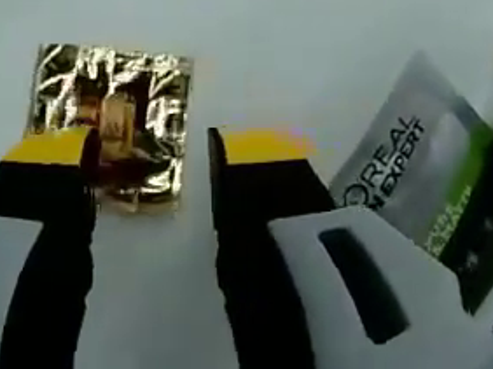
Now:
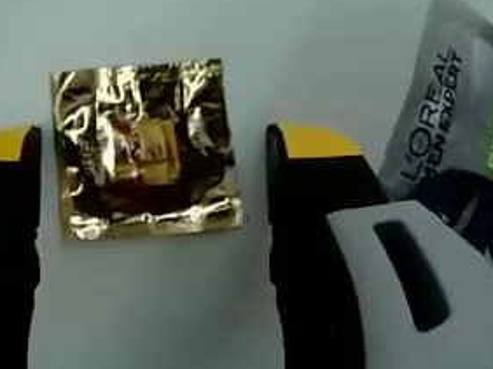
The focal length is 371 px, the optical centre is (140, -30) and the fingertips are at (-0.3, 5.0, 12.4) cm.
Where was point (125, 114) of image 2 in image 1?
[96, 91]
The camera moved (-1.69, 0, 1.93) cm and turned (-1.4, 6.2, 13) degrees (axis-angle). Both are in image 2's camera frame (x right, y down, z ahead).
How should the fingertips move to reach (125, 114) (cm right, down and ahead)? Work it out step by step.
Match in image 1: (96, 91)
Lens distortion: small
Without the rotation = (96, 91) rotated by (1.4, -6.2, -13) degrees = (83, 94)
Disparity in x = 83 − 125 = -42 px
Pixels from centre = 83 − 140 = -57 px
Depth = (focal length × move right − pixels from centre × move ahead) / disparity = (371 × (-1.69) − (-57) × 1.93) / (-42) = (-626.99 − (-110.01)) / (-42) = -516.98 / (-42) = 12.3 cm
Right of the camera ≈ -0.5 cm
Down from the camera ≈ 5.1 cm
Offset = (right, down, depth) − fingertips = (-0.5, 5.1, 12.3) − (-0.3, 5.0, 12.4) = (-0.2, 0.1, -0.1) cm
Between the fingers? yes
